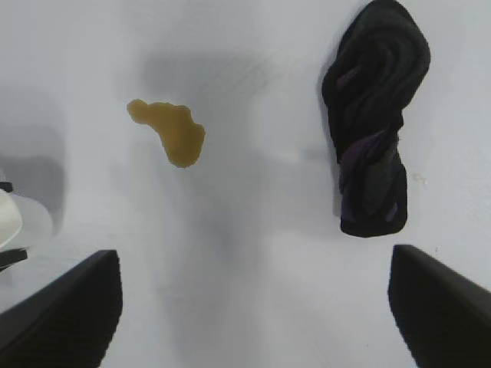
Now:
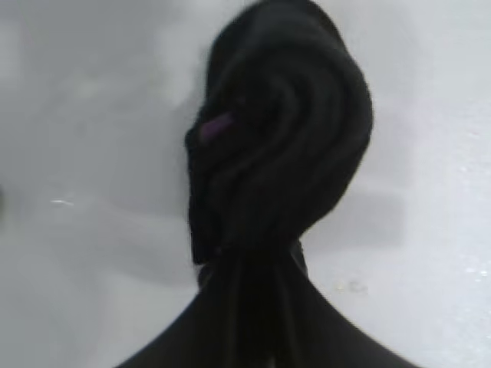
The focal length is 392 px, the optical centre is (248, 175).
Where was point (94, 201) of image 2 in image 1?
[262, 136]
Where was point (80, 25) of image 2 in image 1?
[262, 36]
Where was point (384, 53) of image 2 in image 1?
[438, 29]
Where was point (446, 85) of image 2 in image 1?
out of view
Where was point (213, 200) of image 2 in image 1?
[334, 115]
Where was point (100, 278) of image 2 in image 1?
[262, 185]
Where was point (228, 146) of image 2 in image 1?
[343, 82]
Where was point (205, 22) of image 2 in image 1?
[330, 26]
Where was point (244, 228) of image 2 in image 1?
[352, 126]
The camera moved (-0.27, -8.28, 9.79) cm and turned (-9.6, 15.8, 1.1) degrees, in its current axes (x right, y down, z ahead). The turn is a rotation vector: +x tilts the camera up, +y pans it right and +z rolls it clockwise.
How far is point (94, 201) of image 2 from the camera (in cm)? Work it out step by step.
In image 1: (262, 136)
Lens distortion: small
Without the rotation = (262, 136) rotated by (9.6, -15.8, -1.1) degrees = (149, 66)
Disparity in y = 66 - 201 = -135 px
Pixels from centre = 66 - 175 = -109 px
Depth = (focal length × move down - pixels from centre × move ahead) / disparity = (392 × (-8.28) - (-109) × 9.79) / (-135) = (-3245.76 - (-1067.11)) / (-135) = -2178.65 / (-135) = 16.1 cm
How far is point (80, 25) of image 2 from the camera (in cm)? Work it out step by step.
In image 1: (262, 36)
Lens distortion: small
Without the rotation = (262, 36) rotated by (9.6, -15.8, -1.1) degrees = (145, -49)
Disparity in y = -49 - 25 = -74 px
Pixels from centre = -49 - 175 = -224 px
Depth = (focal length × move down - pixels from centre × move ahead) / disparity = (392 × (-8.28) - (-224) × 9.79) / (-74) = (-3245.76 - (-2192.96)) / (-74) = -1052.8 / (-74) = 14.2 cm
